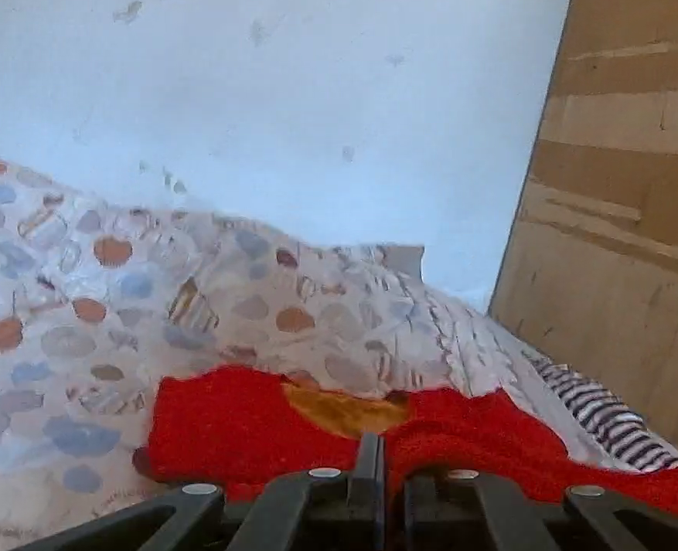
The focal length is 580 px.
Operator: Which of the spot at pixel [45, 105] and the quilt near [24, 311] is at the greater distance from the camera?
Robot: the spot at pixel [45, 105]
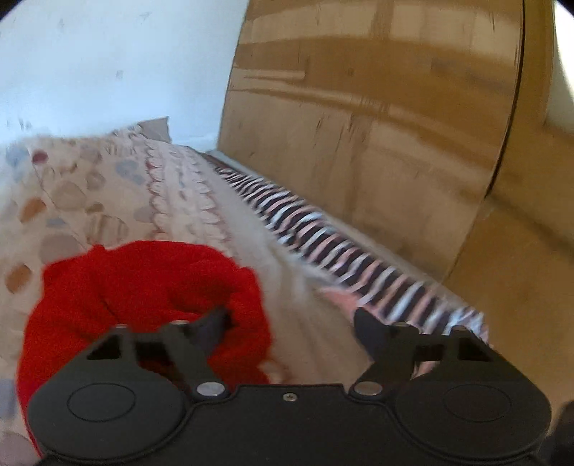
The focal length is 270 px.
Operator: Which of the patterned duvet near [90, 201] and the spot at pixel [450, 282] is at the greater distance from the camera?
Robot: the spot at pixel [450, 282]
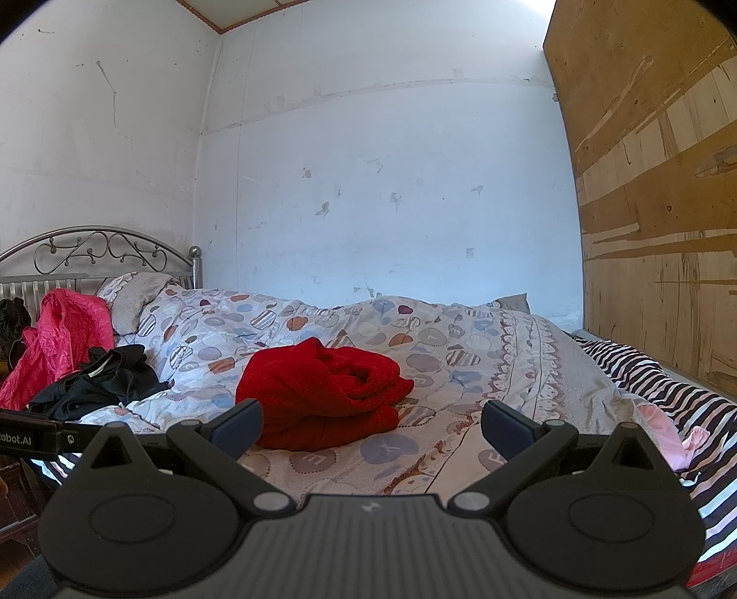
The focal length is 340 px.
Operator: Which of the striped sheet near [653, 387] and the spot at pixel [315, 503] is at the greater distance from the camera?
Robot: the striped sheet near [653, 387]
